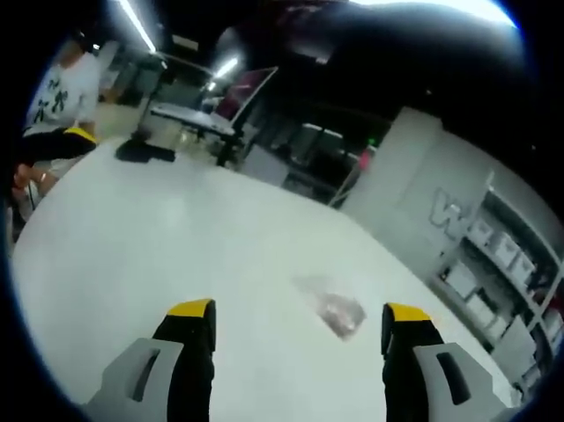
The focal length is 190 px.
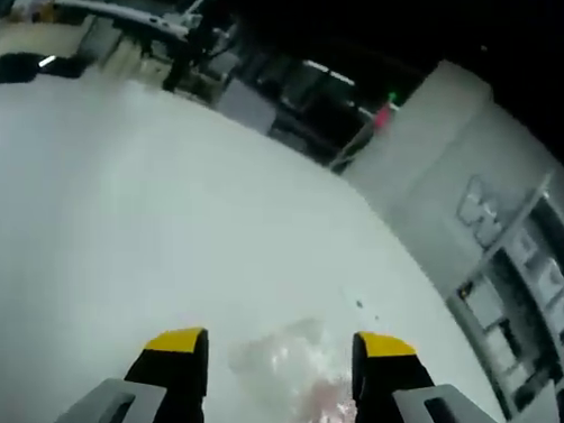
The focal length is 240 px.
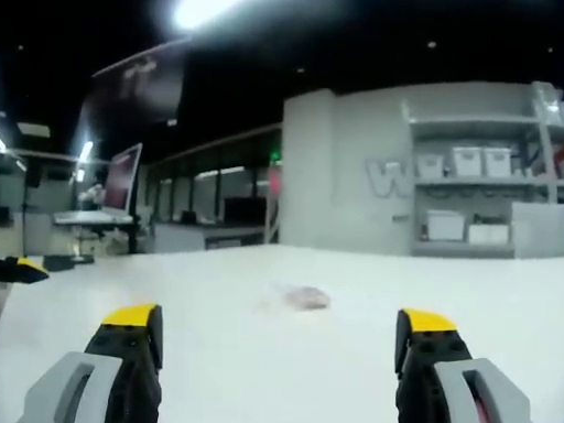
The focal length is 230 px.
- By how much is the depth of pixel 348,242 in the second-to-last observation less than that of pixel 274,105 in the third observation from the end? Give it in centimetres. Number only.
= 337.7
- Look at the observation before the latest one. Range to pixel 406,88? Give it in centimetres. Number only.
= 248.4
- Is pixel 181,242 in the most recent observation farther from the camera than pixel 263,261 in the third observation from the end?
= yes
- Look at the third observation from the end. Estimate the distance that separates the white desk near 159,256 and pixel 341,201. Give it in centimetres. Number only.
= 274.1
